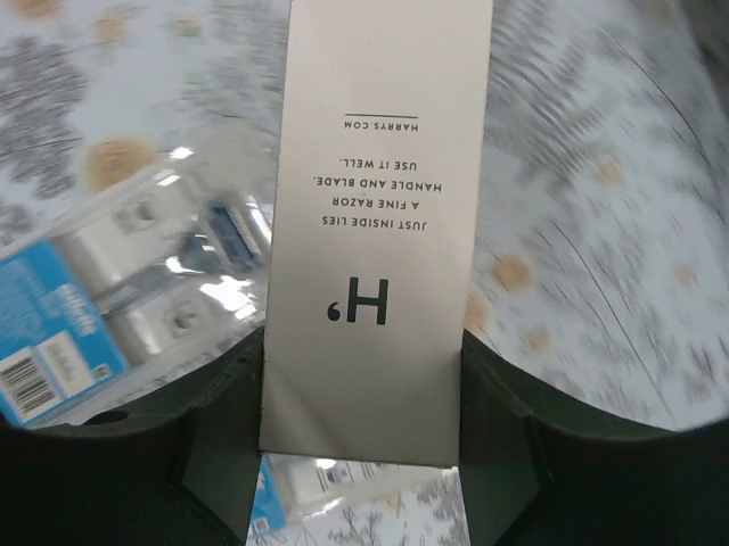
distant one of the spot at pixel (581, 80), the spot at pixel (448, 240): spot at pixel (581, 80)
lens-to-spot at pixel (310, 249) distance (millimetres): 114
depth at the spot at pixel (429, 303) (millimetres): 114
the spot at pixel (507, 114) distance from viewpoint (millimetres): 252
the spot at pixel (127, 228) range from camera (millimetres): 243
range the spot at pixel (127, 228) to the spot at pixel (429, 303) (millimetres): 198
